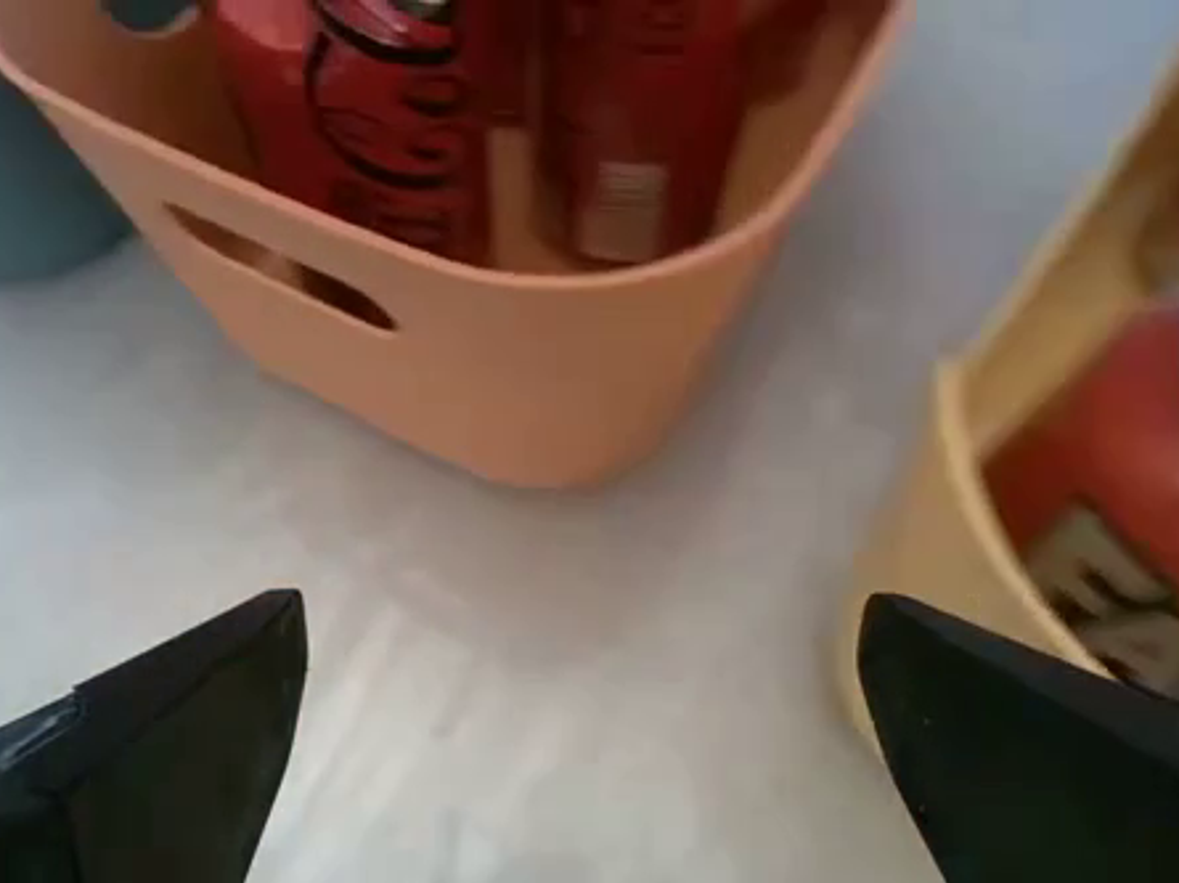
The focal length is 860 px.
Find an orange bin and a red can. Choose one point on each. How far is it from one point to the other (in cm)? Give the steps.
Orange bin: pixel (528, 361), depth ≈ 17.0 cm
Red can: pixel (356, 75), depth ≈ 18.5 cm
Difference across the image ≈ 7.4 cm
Depth difference = 18.5 − 17.0 = 1.5 cm
Straight-line distance = √(difference across the image² + depth difference²) = √(7.4² + 1.5²) = 7.6 cm
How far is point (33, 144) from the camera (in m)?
0.25
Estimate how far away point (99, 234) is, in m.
0.29
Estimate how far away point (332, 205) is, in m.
0.22
